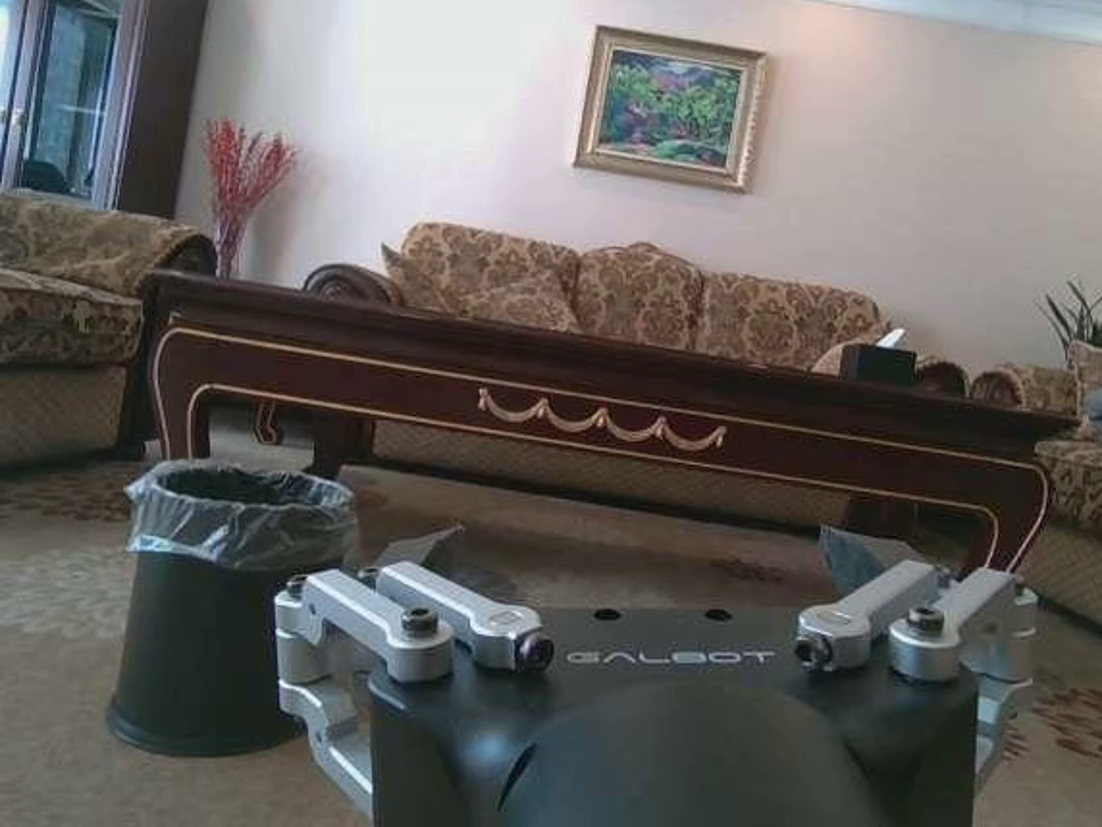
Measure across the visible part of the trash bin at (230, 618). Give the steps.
Physical size ≈ 32.9 cm
Opposite edges: (218, 755), (245, 471)
Size in pixels = √((245 − 218)² + (755 − 471)²) = 285 px
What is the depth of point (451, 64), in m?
3.45
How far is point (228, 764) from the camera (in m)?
0.76
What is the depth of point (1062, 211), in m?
3.45
